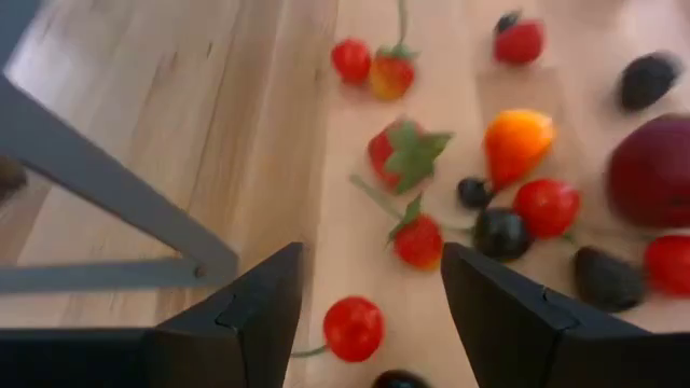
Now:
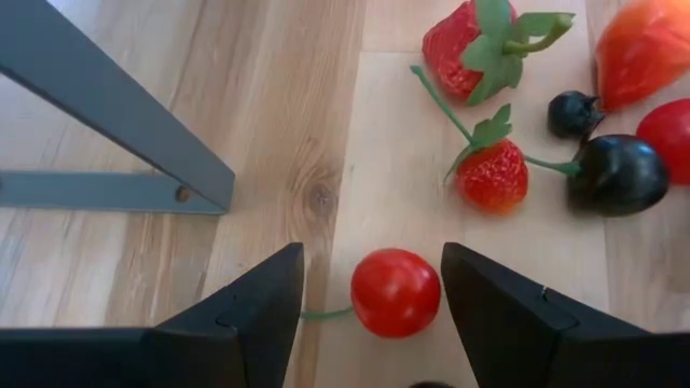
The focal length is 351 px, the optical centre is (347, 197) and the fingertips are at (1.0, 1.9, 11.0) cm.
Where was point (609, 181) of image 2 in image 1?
[493, 240]
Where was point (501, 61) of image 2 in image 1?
[413, 165]
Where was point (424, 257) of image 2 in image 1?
[376, 302]
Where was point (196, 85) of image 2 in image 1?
[206, 188]
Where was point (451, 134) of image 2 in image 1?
[388, 214]
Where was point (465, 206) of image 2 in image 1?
[402, 264]
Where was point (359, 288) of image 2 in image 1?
[329, 328]
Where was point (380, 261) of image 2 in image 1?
[343, 307]
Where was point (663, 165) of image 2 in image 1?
[528, 226]
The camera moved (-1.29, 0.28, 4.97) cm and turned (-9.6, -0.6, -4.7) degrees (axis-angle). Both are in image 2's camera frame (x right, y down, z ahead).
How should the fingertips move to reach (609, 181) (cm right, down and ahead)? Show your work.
In image 1: (493, 240)
Lens distortion: small
Corrected for the turn = (493, 240) rotated by (9.6, 0.6, 4.7) degrees = (494, 193)
Disparity in x = 494 − 609 = -115 px
Pixels from centre = 494 − 347 = 147 px
Depth = (focal length × move right − pixels from centre × move ahead) / disparity = (351 × (-1.29) − 147 × 4.97) / (-115) = (-452.79 − 730.59) / (-115) = -1183.38 / (-115) = 10.3 cm
Right of the camera = (x − centre x) × depth / focal length = (609 − 347) × 10.3 / 351 = 7.7 cm
Down from the camera = (y − centre y) × depth / focal length = (181 − 197) × 10.3 / 351 = -0.5 cm
Offset = (right, down, depth) − fingertips = (7.7, -0.5, 10.3) − (1.0, 1.9, 11.0) = (6.7, -2.4, -0.7) cm
Between the fingers? no
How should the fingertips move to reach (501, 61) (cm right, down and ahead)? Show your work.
In image 1: (413, 165)
Lens distortion: small
Corrected for the turn = (413, 165) rotated by (9.6, 0.6, 4.7) degrees = (424, 110)
Disparity in x = 424 − 501 = -77 px
Pixels from centre = 424 − 347 = 77 px
Depth = (focal length × move right − pixels from centre × move ahead) / disparity = (351 × (-1.29) − 77 × 4.97) / (-77) = (-452.79 − 382.69) / (-77) = -835.48 / (-77) = 10.9 cm
Right of the camera = (x − centre x) × depth / focal length = (501 − 347) × 10.9 / 351 = 4.8 cm
Down from the camera = (y − centre y) × depth / focal length = (61 − 197) × 10.9 / 351 = -4.2 cm
Offset = (right, down, depth) − fingertips = (4.8, -4.2, 10.9) − (1.0, 1.9, 11.0) = (3.8, -6.1, -0.1) cm
Between the fingers? no
